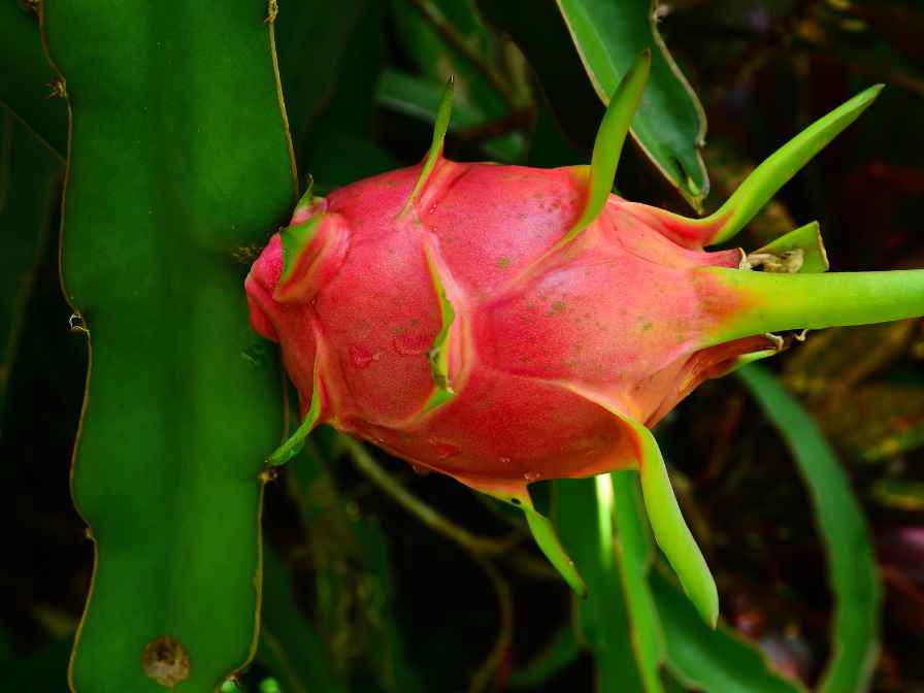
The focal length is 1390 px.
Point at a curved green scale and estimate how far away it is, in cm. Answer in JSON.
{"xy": [672, 528], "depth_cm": 27.3}
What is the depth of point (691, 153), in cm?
33.8
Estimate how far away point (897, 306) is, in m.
0.264
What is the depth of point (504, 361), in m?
0.269
